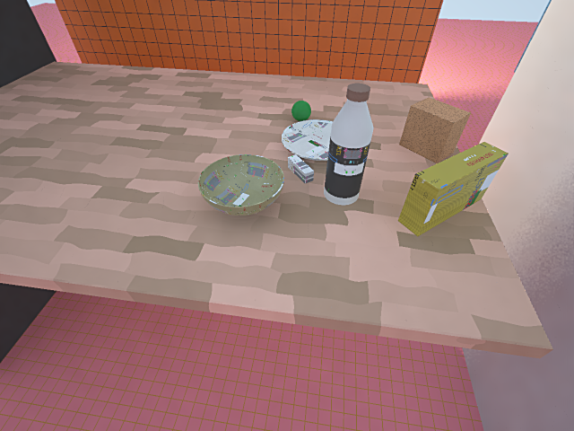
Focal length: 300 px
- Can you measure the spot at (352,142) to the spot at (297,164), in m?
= 0.145
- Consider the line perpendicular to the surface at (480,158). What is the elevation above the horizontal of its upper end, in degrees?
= 90
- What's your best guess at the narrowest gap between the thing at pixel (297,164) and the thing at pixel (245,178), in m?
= 0.053
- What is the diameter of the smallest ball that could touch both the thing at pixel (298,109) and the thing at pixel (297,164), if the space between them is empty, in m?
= 0.157
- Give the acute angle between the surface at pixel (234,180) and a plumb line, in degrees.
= 48
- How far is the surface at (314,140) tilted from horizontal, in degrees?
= 0
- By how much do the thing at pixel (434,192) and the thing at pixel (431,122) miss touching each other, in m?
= 0.074
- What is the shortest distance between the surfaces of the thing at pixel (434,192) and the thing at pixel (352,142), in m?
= 0.075
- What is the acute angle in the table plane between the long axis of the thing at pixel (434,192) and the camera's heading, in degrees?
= 57
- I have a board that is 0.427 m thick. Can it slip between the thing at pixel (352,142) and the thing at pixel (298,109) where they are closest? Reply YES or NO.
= NO
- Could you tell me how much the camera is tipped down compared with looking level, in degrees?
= 44
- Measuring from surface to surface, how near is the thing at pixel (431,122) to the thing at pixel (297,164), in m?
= 0.225
